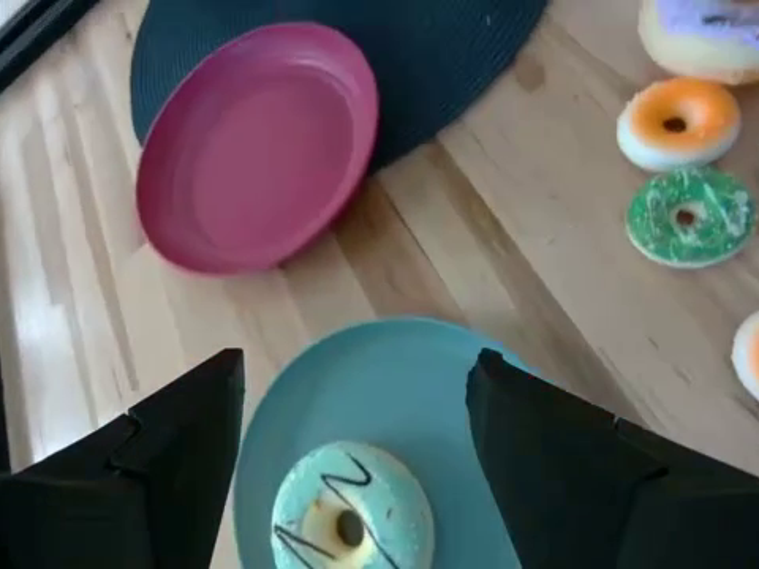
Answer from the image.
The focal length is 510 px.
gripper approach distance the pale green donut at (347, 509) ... 103 mm
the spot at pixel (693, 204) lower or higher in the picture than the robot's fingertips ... higher
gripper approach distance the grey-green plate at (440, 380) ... 144 mm
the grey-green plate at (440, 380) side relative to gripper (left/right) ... right
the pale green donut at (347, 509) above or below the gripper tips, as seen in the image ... below
